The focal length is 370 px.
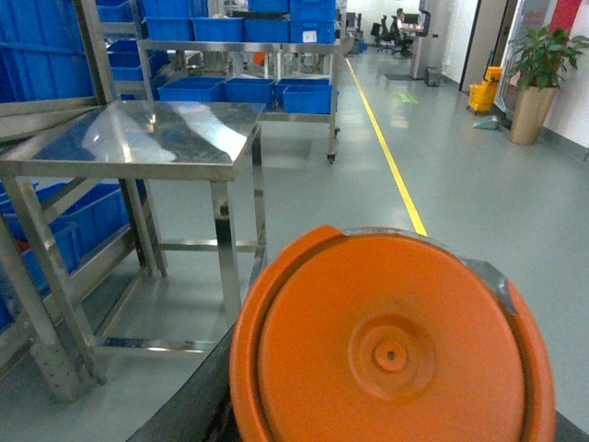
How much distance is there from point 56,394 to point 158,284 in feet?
2.041

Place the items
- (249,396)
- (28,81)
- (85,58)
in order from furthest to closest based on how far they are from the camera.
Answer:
(85,58)
(28,81)
(249,396)

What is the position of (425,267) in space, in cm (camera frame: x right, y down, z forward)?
(2.3, 0.7, 6.9)

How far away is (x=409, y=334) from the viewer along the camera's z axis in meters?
0.069

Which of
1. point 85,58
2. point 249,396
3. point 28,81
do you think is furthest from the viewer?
point 85,58

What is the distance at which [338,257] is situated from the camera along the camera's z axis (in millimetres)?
70

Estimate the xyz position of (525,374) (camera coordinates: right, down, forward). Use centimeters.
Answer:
(3.9, 2.5, 6.5)

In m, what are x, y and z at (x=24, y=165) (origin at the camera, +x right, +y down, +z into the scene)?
(-0.610, -0.142, 0.809)

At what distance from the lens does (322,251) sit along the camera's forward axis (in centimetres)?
7.0

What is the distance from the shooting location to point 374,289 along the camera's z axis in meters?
0.069

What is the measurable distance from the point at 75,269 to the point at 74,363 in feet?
1.030

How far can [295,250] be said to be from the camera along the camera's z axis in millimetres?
71

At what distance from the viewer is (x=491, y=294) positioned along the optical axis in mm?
69

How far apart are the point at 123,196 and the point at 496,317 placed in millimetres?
1612

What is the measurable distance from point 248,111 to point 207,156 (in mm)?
431

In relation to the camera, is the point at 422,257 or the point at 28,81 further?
the point at 28,81

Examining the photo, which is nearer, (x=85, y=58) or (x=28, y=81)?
(x=28, y=81)

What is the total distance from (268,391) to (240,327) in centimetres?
1.3

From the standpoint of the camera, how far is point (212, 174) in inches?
31.60

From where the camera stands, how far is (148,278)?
67.11 inches

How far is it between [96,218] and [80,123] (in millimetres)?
481

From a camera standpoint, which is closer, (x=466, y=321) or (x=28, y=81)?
(x=466, y=321)

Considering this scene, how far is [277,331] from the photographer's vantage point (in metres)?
0.069
